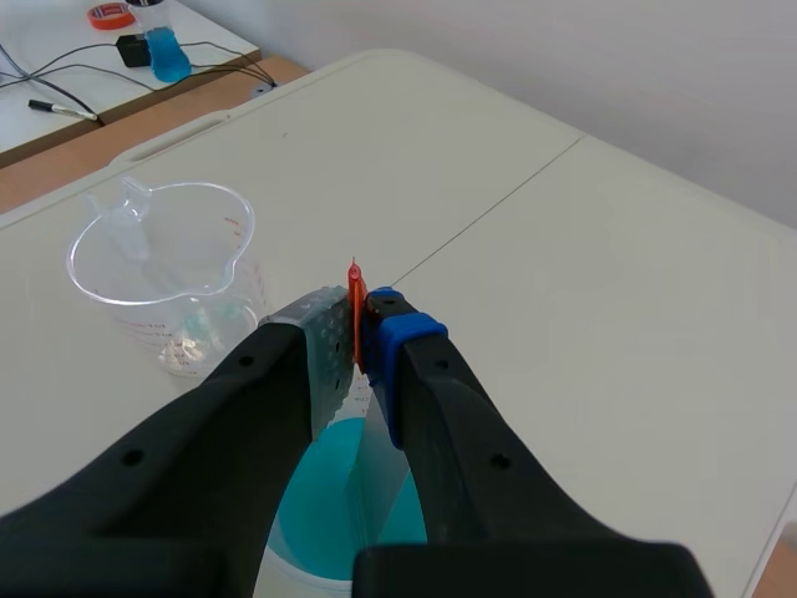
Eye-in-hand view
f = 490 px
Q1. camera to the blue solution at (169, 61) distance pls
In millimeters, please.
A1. Somewhere near 899 mm.

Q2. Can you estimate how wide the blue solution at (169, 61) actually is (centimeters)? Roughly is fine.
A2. It measures about 6 cm.

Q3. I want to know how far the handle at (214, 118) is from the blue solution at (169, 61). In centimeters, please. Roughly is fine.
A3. Approximately 55 cm.

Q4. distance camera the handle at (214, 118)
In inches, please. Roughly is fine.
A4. About 19 in from the camera.

